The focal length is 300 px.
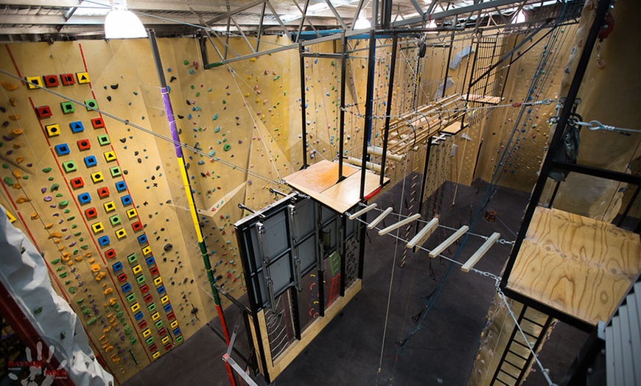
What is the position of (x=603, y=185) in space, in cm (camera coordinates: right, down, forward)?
(270, -7, 287)

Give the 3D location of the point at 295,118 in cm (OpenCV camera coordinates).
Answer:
(-44, -134, 536)

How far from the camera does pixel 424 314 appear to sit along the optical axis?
5113 millimetres

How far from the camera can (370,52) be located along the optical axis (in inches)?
105

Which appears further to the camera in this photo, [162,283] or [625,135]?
[162,283]

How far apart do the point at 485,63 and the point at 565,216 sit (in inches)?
244

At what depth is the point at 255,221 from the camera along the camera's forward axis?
335 cm

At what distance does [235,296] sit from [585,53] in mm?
5490

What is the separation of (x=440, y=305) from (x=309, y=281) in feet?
7.75

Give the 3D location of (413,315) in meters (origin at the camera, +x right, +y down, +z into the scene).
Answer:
(1.60, 2.11, 5.16)

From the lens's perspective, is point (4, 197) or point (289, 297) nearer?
point (4, 197)

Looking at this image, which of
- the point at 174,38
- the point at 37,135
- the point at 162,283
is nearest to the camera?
the point at 37,135

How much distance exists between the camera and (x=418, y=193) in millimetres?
8047

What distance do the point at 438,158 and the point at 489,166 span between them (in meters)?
4.23

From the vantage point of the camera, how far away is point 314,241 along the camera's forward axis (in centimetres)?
442

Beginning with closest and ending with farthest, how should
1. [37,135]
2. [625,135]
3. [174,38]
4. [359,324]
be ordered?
[625,135], [37,135], [174,38], [359,324]

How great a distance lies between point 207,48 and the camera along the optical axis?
3830mm

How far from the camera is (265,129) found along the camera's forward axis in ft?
16.1

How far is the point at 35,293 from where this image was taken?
142cm

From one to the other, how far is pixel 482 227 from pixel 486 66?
389cm

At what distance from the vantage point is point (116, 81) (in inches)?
127

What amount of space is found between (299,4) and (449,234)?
18.9ft
